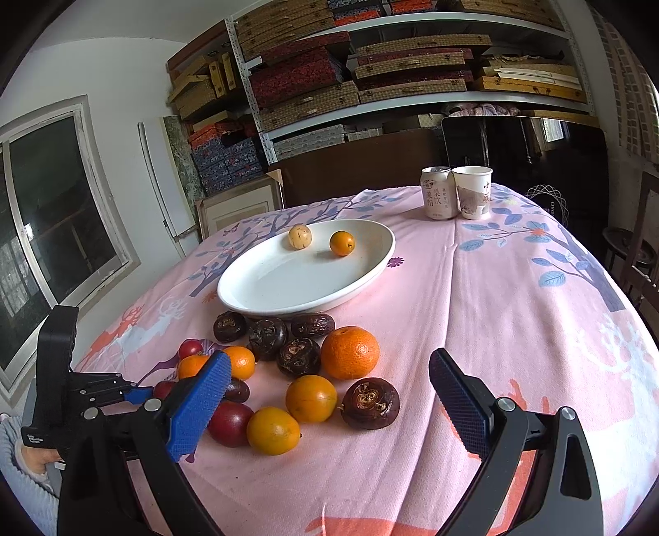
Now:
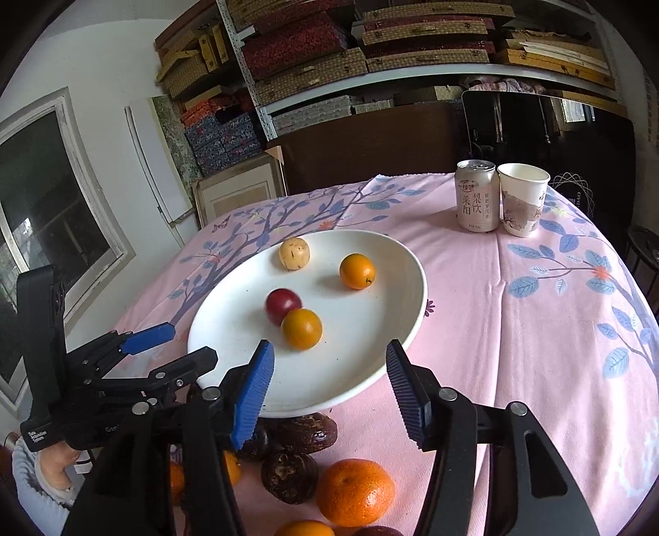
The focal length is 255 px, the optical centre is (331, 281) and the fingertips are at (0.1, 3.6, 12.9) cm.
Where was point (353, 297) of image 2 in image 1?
[342, 259]
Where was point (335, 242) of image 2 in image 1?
[329, 227]
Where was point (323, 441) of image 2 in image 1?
[325, 324]
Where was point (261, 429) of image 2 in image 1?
[278, 326]
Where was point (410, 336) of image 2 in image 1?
[379, 265]
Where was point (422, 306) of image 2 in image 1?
[390, 252]
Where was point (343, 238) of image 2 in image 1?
[335, 225]
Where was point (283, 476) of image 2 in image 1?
[295, 352]
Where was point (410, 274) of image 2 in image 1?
[385, 240]
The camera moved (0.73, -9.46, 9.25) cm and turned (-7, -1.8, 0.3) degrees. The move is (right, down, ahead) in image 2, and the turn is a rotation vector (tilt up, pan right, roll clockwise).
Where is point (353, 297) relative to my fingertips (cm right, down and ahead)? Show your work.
Same point in image 1: (342, 259)
Lens distortion: small
Without the rotation = (342, 259) rotated by (7, 1.8, -0.3) degrees = (350, 227)
Shift in y = 227 - 297 = -70 px
Pixels from centre = 227 - 281 = -54 px
Depth = (focal length * move down - pixels from centre * move ahead) / shift = (255 * (-9.46) - (-54) * 9.25) / (-70) = (-2412.3 - (-499.5)) / (-70) = -1912.8 / (-70) = 27.3 cm
Right of the camera = (x - centre x) * depth / focal length = (353 - 331) * 27.3 / 255 = 2.4 cm
Down from the camera = (y - centre y) * depth / focal length = (297 - 281) * 27.3 / 255 = 1.7 cm
From the fingertips = (right, down, depth) - fingertips = (2.4, 1.7, 27.3) - (0.1, 3.6, 12.9) = (2.3, -1.9, 14.4) cm
Between the fingers? no
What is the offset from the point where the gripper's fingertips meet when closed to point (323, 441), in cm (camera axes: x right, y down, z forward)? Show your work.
Same point in image 1: (325, 324)
Lens distortion: too large to triangulate
Depth by eye: about 14.4 cm
Right of the camera: about -0.5 cm
Down from the camera: about 10.6 cm
From the fingertips = (right, down, depth) - fingertips = (-0.5, 10.6, 14.4) - (0.1, 3.6, 12.9) = (-0.6, 7.0, 1.5) cm
Between the fingers? no
